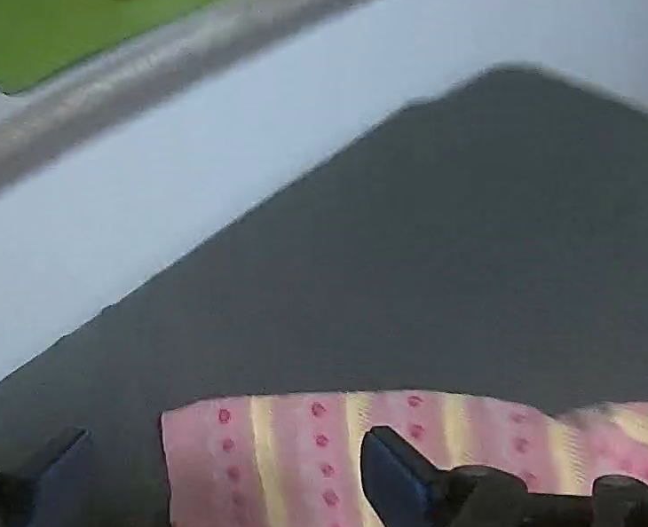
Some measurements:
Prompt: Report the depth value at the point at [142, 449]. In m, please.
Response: Estimated at 0.336 meters.

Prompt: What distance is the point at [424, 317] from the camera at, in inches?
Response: It's about 15.3 inches away.

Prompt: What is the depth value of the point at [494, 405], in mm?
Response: About 325 millimeters.

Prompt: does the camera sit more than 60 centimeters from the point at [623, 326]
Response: No.

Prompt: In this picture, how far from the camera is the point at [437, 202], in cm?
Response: I'd say 46.5 centimeters.

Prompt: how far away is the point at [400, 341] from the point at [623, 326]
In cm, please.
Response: Best guess: 13.8 centimeters.

